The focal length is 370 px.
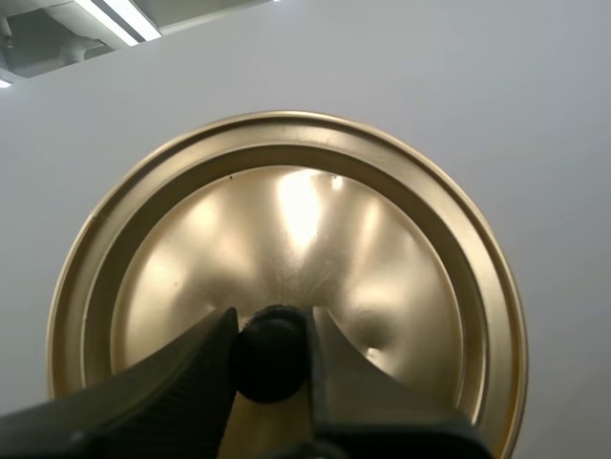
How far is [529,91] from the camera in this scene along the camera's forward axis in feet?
1.18

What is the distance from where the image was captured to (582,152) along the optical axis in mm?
359

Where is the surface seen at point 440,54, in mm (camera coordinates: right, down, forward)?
(125, -171, 360)

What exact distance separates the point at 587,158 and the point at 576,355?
0.626ft

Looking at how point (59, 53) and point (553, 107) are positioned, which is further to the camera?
point (59, 53)

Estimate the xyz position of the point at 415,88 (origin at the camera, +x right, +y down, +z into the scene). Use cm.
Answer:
(10.1, -13.7, 36.1)

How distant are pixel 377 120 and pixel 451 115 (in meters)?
0.07

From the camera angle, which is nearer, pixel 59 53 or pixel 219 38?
pixel 219 38

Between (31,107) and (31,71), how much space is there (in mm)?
3953

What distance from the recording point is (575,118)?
1.177ft

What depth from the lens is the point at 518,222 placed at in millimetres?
362

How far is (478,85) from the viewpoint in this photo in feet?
1.18

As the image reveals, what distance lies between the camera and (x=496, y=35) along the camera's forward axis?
359mm

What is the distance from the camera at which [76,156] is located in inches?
14.61

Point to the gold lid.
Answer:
[295, 209]

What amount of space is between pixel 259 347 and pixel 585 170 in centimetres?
38.4

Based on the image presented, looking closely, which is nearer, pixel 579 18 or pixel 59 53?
pixel 579 18

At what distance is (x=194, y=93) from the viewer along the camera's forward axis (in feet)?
1.21
